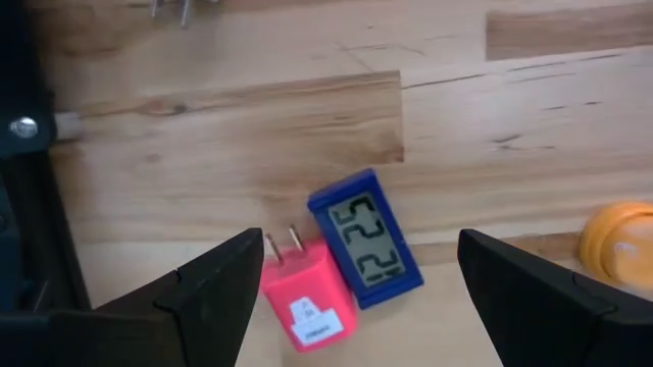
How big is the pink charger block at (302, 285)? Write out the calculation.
Actual size ≈ 5.3 cm
Endpoints: (284, 248), (331, 343)
Size in pixels = √((331 - 284)² + (343 - 248)²) = 106 px
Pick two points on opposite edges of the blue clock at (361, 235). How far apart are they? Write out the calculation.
Actual size ≈ 6.5 cm
Endpoints: (338, 182), (390, 298)
Size in pixels = √((390 - 338)² + (298 - 182)²) = 127 px
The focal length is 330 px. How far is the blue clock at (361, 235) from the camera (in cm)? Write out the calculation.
Depth = focal length · actual size / size in pixels = 330 · 6.5 / 127 = 16.9 cm
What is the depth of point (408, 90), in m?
0.156
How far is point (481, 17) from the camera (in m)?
0.148
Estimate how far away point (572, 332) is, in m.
0.061
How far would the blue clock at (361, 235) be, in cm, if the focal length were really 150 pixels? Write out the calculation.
Depth = focal length · actual size / size in pixels = 150 · 6.5 / 127 = 7.7 cm
